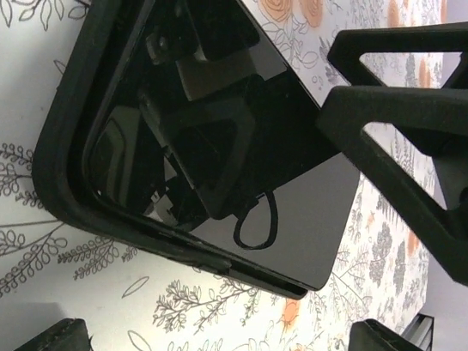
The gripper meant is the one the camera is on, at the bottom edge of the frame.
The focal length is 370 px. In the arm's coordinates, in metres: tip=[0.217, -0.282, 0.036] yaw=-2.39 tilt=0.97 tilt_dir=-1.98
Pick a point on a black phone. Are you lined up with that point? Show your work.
Black phone: pixel (189, 166)
Going straight down, the gripper lands at: (137, 311)
Offset right in the picture ≈ 0.011 m
Offset up in the picture ≈ 0.044 m
Picture right, in the arm's axes = (cos(yaw), sin(yaw)) = (cos(-2.39), sin(-2.39)) = (-0.731, -0.683)
Picture up, in the arm's axes = (-sin(yaw), cos(yaw)) = (0.683, -0.731)
Move = offset right * picture right + offset up * picture up = 0.011 * (-0.731, -0.683) + 0.044 * (0.683, -0.731) = (0.022, -0.040) m
New position = tip + move = (0.217, -0.282) + (0.022, -0.040) = (0.239, -0.322) m
Length of the move = sqrt(0.022^2 + (-0.040)^2) = 0.046 m
Lined up (within 0.02 m)? 0.046 >= 0.02, so no
